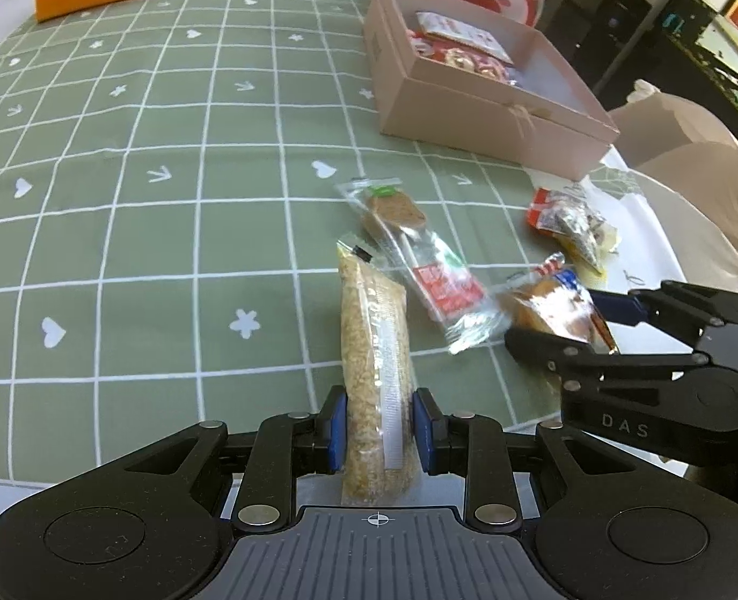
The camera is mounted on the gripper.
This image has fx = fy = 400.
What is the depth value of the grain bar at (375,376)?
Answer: Around 5.5 inches.
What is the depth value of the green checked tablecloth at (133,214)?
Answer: Around 7.4 inches.
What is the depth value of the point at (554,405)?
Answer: Around 8.0 inches.
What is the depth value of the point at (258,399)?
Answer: Around 6.6 inches.
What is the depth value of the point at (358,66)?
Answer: Around 12.4 inches.
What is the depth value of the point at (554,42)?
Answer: Around 69.5 inches.
